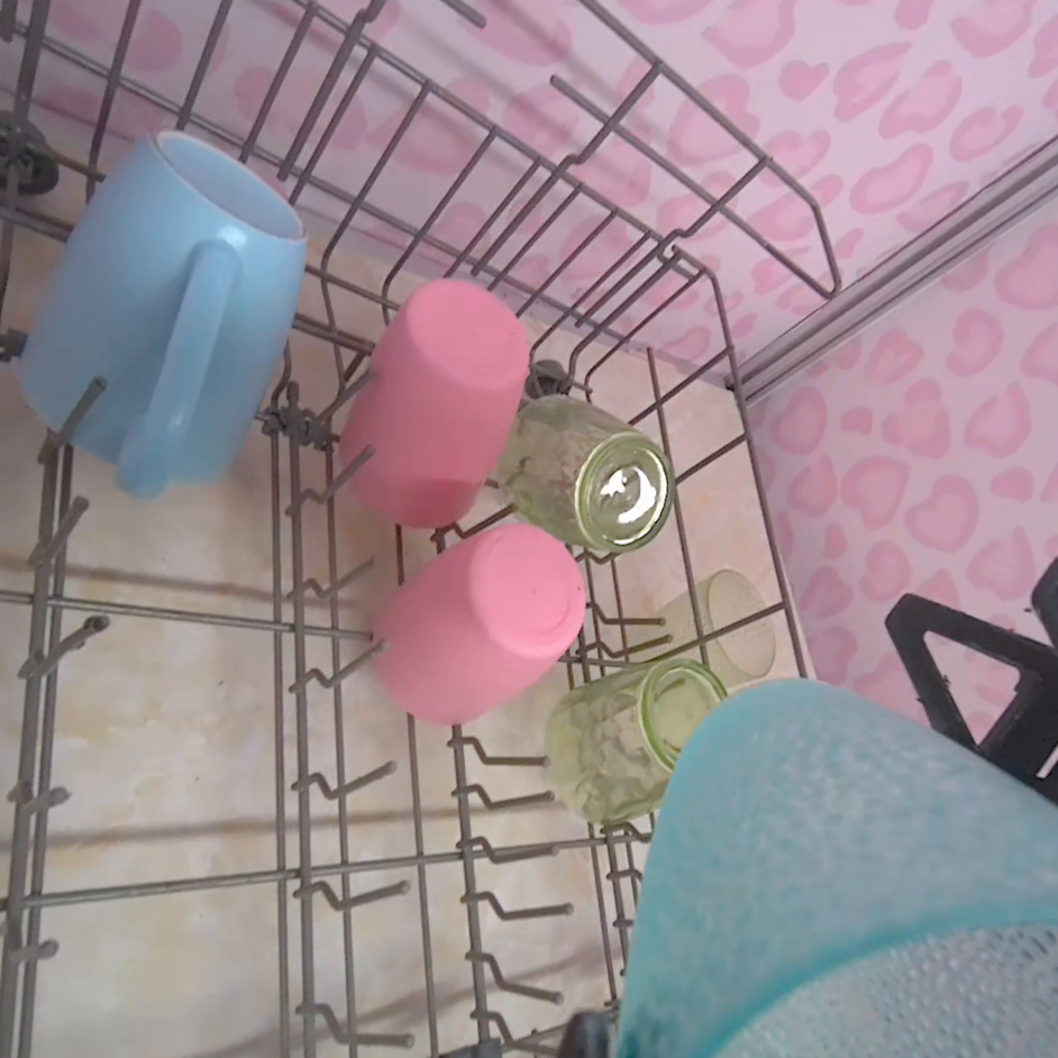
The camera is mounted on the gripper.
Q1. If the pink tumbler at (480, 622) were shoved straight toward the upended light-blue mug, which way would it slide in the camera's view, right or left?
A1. left

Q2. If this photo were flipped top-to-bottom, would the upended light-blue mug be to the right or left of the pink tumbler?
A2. left

